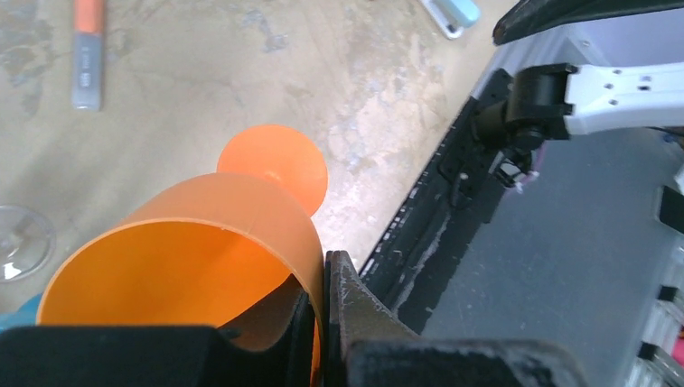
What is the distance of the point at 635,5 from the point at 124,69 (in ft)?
1.380

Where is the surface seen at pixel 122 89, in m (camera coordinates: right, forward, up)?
(-0.221, 0.393, 0.105)

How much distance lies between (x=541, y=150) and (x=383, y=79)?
281mm

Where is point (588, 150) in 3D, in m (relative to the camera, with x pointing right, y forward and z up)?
(0.410, 0.632, 0.072)

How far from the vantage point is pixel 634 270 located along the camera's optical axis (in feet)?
2.142

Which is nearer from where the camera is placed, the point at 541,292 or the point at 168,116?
the point at 168,116

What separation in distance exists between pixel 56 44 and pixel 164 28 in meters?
0.100

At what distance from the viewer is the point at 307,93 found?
0.467 meters

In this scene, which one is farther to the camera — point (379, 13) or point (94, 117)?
point (379, 13)

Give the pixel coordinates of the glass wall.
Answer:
(8, 242)

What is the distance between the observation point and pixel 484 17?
584mm

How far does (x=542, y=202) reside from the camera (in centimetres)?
58.5

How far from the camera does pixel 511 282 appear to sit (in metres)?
0.551

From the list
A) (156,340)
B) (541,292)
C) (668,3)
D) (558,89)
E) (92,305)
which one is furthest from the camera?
(541,292)

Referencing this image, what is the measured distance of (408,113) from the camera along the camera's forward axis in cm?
51.8

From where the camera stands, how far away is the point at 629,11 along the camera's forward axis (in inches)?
5.65

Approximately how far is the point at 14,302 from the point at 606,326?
2.560ft

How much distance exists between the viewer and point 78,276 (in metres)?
0.111
